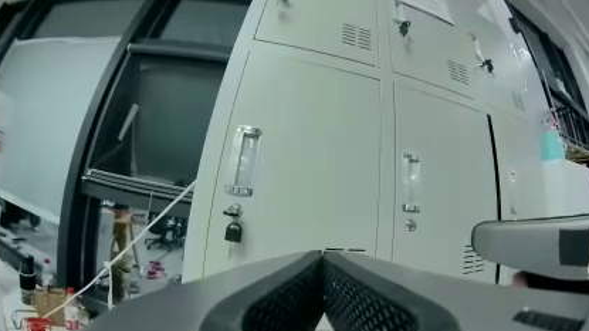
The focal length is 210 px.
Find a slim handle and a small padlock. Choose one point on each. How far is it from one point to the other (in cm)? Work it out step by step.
Slim handle: at (246, 141), depth ≈ 34.2 cm
Small padlock: at (233, 232), depth ≈ 29.1 cm
Gap in the image plane ≈ 13.6 cm
Depth gap = 34.2 − 29.1 = 5.1 cm
Straight-line distance = √(gap in the image plane² + depth gap²) = √(13.6² + 5.1²) = 14.5 cm
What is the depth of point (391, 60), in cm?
45.8
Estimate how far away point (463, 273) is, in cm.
37.2
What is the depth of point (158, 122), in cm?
105.7
